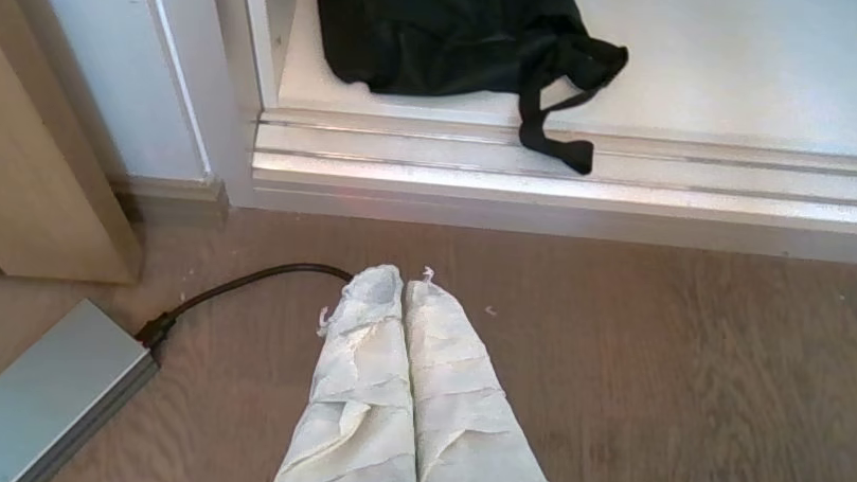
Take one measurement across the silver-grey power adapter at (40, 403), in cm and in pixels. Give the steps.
Real span ≈ 11.4 cm
Edges: (6, 368), (81, 444)
Apparent span = √((81 - 6)² + (444 - 368)²) = 107 px
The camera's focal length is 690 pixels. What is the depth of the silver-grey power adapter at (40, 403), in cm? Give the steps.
Depth = focal length × real span / apparent span = 690 × 11.4 / 107 = 73.5 cm
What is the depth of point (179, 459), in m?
0.735
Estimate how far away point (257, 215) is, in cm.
86.7
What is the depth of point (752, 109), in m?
0.830
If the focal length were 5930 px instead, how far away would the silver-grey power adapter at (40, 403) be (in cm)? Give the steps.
Depth = focal length × real span / apparent span = 5930 × 11.4 / 107 = 631.8 cm
